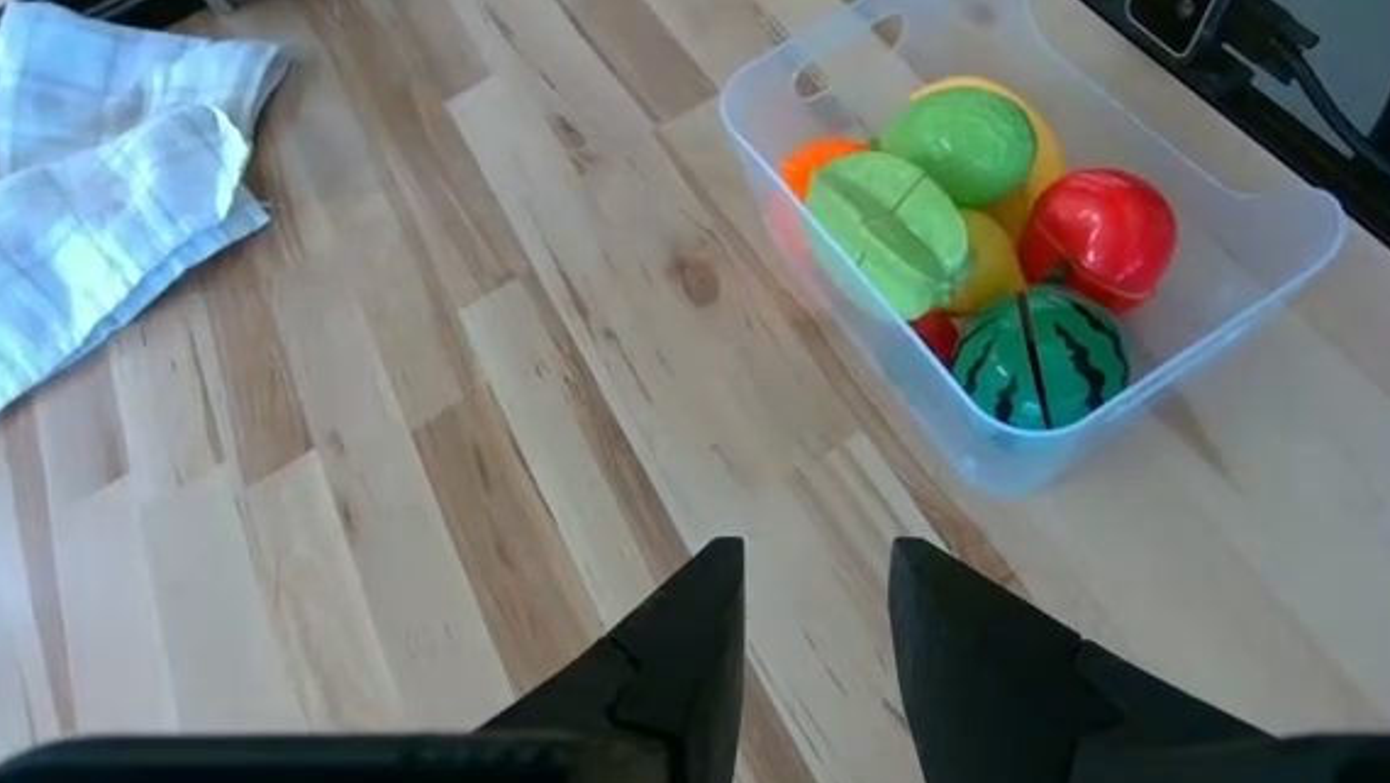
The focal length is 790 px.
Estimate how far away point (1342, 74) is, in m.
0.34
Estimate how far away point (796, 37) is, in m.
0.39
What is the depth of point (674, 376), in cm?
35.4
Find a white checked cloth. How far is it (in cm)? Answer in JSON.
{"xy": [115, 108], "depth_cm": 47.1}
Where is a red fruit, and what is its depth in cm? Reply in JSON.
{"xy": [1098, 242], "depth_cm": 29.7}
